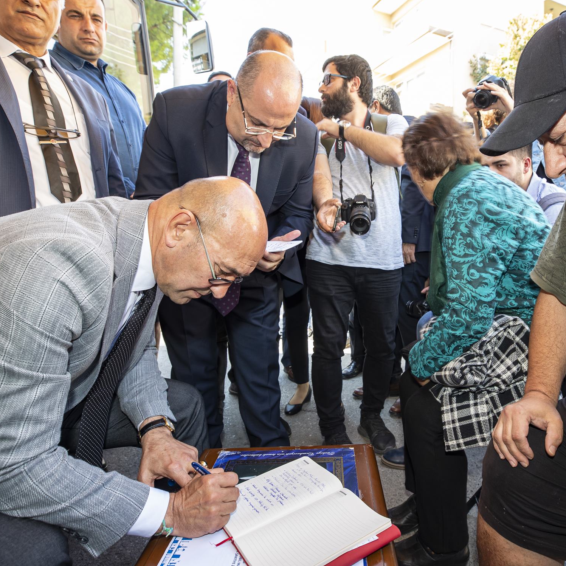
(1) Estimate the distance between the camera and the black trousers seen at (433, 469).
A) 0.565 m B) 2.670 m C) 5.803 m D) 1.228 m
Solution: D
(2) What is the maximum extent of the handwritten page seen at (279, 494)?
A) 0.096 m B) 0.204 m
Solution: B
